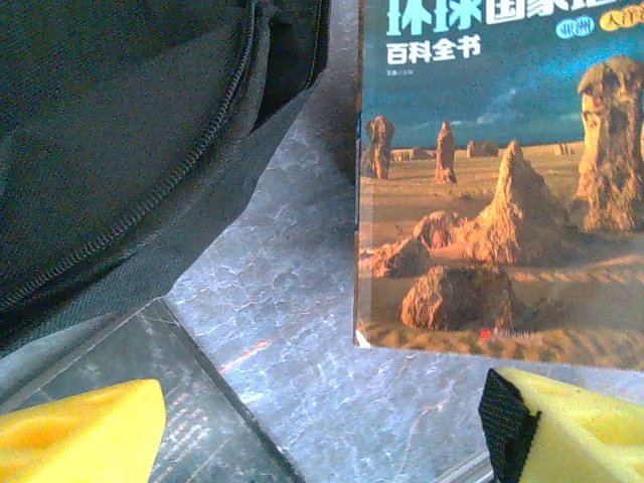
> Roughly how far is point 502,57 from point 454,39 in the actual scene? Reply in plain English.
The distance is about 0.028 meters.
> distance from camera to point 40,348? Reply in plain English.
0.204 meters.
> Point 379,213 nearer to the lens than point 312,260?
Yes.
